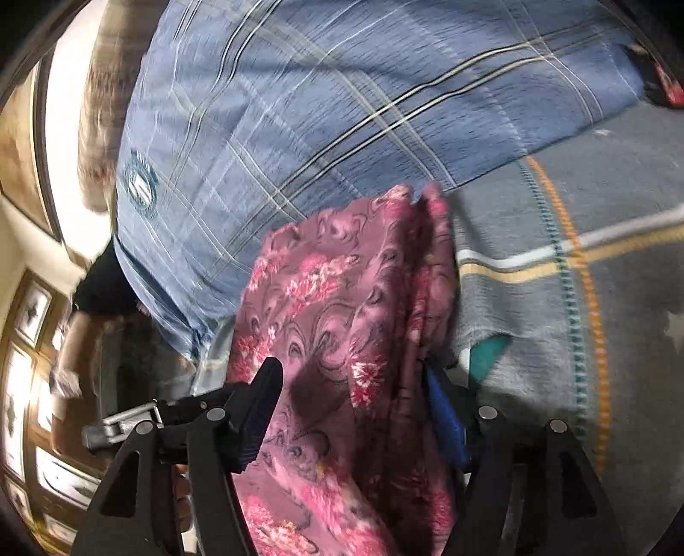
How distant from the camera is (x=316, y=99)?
190 millimetres

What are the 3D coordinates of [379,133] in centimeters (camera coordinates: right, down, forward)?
(2.8, -13.7, 19.8)

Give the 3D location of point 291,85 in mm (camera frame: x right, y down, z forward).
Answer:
(-52, -190, 184)

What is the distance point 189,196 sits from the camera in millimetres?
328

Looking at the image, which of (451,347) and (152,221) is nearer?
(451,347)

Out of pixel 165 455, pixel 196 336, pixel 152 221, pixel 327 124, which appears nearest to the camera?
pixel 165 455

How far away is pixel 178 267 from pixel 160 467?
51.8 centimetres

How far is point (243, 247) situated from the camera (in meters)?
0.361

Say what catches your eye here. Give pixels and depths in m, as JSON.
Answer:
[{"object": "blue plaid pillow", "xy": [342, 107], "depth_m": 0.190}]

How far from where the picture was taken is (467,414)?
0.239 ft

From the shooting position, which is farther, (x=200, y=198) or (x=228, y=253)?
(x=228, y=253)

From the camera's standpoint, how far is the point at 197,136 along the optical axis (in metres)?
0.251

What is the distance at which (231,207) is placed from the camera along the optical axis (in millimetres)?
316

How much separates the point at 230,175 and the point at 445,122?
0.818 ft

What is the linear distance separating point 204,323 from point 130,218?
32.1 centimetres

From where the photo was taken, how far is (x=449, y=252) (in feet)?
0.462

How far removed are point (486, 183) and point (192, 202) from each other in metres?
0.382

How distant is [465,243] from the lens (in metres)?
0.143
